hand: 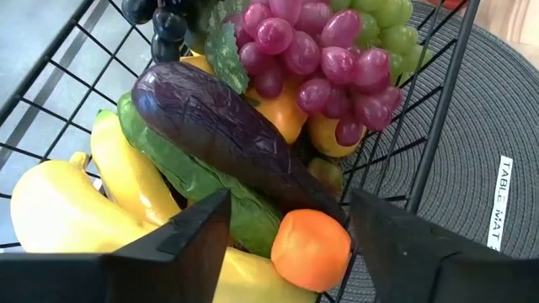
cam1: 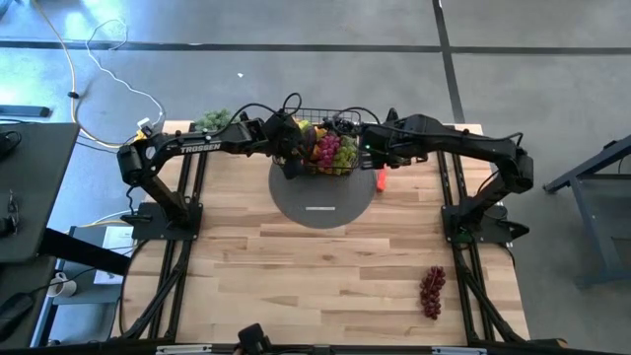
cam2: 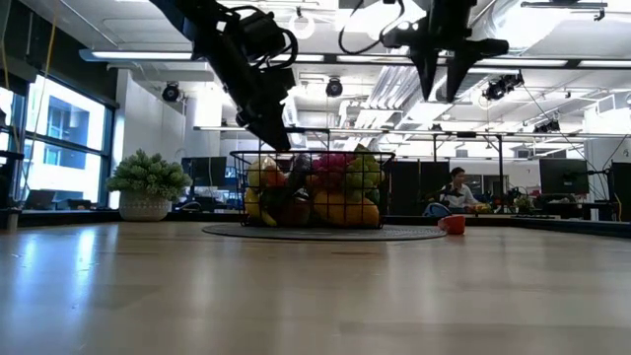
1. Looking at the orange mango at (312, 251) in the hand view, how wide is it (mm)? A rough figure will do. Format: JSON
{"value_mm": 38}
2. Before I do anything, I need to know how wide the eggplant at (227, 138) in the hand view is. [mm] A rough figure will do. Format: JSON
{"value_mm": 36}
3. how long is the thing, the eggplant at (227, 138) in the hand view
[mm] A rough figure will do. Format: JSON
{"value_mm": 131}
